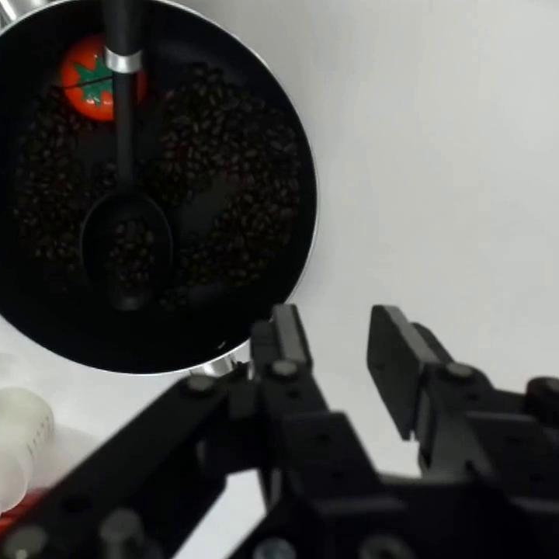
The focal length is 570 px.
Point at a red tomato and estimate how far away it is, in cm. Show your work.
Location: (94, 77)
Endpoints: (84, 39), (89, 117)
Apparent size = sqrt((89 - 84)**2 + (117 - 39)**2) = 78 px
Real size ~ 5.1 cm
Depth = focal length * real size / apparent size = 570 * 5.1 / 78 = 37.3 cm
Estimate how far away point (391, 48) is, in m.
0.421
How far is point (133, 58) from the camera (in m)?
0.344
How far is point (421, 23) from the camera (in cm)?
41.3
